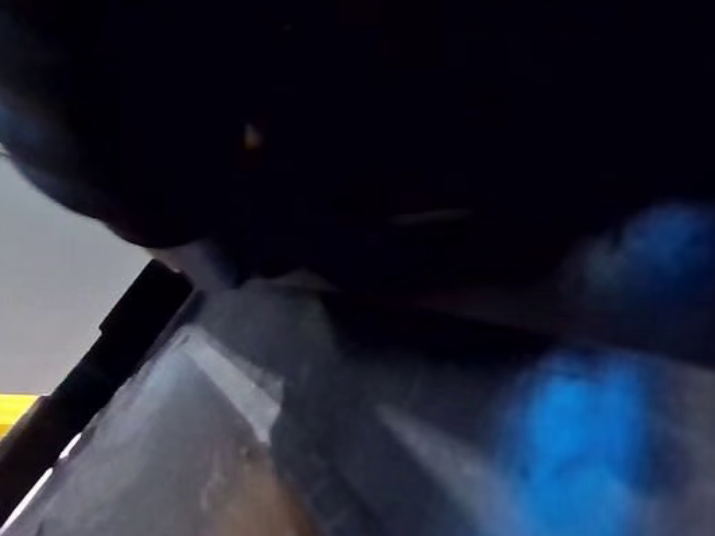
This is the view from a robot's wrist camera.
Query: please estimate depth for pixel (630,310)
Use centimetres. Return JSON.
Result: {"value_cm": 6.5}
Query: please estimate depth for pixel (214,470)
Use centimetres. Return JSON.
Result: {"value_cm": 10.5}
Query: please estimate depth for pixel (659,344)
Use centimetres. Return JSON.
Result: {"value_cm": 6.5}
